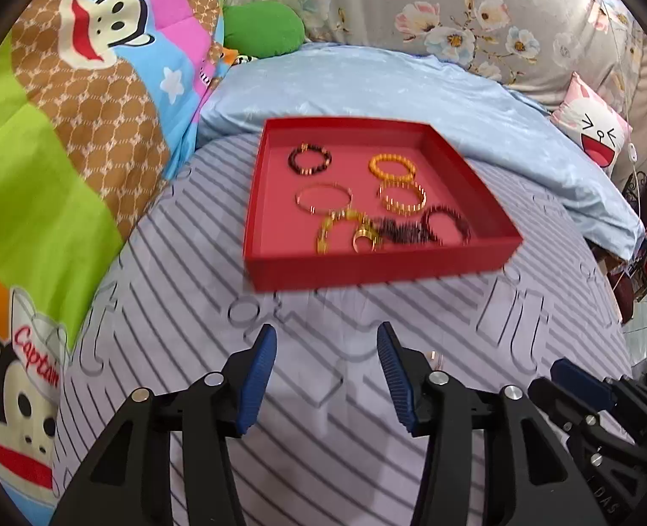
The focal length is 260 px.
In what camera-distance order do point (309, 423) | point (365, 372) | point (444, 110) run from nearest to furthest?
point (309, 423) → point (365, 372) → point (444, 110)

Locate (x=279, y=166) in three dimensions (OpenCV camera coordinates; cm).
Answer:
(-5.6, -12.3, 31.6)

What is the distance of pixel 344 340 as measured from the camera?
0.187 metres

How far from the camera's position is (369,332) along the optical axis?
0.627 feet

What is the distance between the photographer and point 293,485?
0.403 feet

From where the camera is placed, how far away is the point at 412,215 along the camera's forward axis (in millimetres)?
269

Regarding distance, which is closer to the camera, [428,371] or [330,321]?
[428,371]

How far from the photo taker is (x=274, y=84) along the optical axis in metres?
0.440

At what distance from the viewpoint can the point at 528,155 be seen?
36.5cm

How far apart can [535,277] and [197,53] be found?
2.065 ft

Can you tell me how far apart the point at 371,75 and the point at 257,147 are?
1.416 feet

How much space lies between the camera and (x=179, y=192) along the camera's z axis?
0.285 m

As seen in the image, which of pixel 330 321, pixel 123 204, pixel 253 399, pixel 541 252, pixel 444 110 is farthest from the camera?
pixel 444 110

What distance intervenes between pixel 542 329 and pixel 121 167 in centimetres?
48.3

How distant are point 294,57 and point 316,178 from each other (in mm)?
697

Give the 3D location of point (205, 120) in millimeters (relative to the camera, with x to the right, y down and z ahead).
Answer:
(-203, -243, 367)

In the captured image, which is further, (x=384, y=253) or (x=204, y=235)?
(x=204, y=235)

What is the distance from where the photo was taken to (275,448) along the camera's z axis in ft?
0.453

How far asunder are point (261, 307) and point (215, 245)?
0.275ft

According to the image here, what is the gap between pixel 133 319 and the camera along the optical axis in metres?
0.182

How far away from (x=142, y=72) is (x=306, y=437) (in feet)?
1.448

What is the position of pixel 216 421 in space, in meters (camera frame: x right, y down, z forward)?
(-0.031, 0.046, 0.061)

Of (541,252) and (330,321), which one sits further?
(541,252)
